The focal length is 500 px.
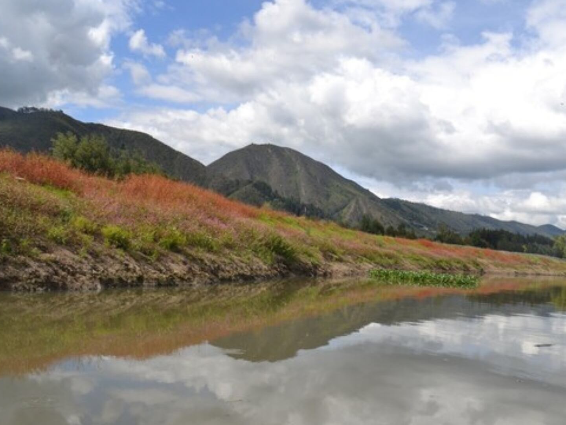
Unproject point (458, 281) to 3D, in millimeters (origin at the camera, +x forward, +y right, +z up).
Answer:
(25944, 9026, -3586)

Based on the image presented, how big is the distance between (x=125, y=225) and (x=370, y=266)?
62.4 feet

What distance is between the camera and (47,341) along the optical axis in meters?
6.51

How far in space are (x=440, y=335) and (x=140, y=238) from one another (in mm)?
9709

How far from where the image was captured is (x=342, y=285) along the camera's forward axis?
20337 millimetres

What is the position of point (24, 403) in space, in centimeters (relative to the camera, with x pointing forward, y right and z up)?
(422, -224, -165)

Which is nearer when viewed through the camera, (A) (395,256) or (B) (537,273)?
(A) (395,256)

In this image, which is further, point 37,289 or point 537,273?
point 537,273

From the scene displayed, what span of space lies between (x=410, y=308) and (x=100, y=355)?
904 cm

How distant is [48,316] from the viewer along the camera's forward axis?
8252mm

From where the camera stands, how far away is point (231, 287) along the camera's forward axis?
52.7 ft

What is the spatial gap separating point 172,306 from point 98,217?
581 centimetres

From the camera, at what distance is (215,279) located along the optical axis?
667 inches

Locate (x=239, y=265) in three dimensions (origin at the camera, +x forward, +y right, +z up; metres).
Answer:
(18.91, -1.65, -2.02)

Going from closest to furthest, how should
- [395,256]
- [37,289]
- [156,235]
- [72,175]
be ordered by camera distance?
[37,289] < [156,235] < [72,175] < [395,256]

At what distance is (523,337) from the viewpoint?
369 inches

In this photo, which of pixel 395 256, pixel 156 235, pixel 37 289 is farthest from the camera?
pixel 395 256

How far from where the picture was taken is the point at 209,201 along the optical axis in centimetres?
2488

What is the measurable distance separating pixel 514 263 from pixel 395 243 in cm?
2181

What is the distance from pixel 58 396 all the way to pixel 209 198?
850 inches

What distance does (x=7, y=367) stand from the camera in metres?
5.20

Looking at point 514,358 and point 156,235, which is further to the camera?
point 156,235

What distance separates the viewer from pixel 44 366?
5345 mm
